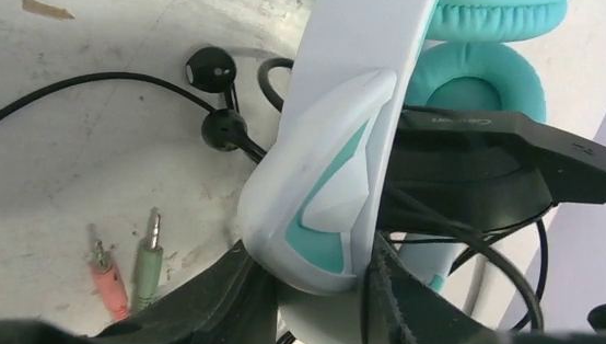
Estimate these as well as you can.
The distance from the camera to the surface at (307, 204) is 0.107 metres.
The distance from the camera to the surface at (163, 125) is 0.171 metres.
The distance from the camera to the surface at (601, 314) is 0.197 metres.
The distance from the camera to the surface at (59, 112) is 0.146 metres.
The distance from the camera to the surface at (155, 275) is 0.197 metres.
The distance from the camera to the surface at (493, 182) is 0.152 metres.
